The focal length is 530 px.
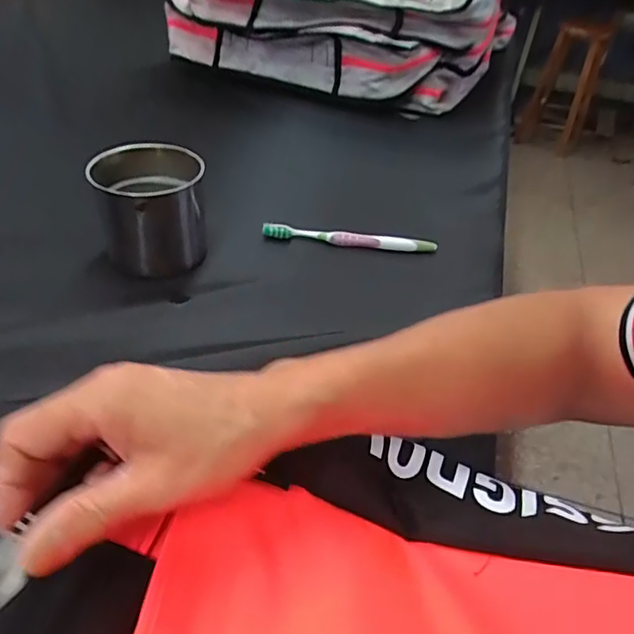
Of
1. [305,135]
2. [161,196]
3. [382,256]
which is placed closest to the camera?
[161,196]

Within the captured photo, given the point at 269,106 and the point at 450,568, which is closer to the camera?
the point at 450,568

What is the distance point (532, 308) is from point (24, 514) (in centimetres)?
29.3

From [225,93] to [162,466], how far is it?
92.0 cm

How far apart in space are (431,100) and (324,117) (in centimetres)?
18.8

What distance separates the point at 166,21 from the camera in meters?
0.97

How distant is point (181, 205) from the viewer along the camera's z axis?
498 millimetres

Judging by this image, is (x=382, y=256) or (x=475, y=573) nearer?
(x=475, y=573)

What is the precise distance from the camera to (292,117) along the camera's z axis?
3.184ft

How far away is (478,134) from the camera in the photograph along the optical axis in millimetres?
903

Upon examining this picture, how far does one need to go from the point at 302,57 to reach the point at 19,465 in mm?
864

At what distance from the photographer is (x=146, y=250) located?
1.614ft

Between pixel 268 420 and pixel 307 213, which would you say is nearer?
pixel 268 420

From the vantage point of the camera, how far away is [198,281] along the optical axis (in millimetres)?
532

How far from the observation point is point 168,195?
483 millimetres

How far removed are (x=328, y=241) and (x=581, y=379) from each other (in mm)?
319

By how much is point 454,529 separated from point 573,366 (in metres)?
0.12

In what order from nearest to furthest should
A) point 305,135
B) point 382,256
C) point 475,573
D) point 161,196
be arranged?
1. point 475,573
2. point 161,196
3. point 382,256
4. point 305,135

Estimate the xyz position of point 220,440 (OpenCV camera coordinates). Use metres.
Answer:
(-0.043, 0.055, 0.236)

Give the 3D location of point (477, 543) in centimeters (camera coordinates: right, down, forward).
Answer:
(8.9, 12.6, 29.7)

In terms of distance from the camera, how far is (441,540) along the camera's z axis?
1.001 feet

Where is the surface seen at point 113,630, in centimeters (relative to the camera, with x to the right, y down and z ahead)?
(-9.4, 14.6, 24.7)

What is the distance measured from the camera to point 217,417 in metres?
0.24
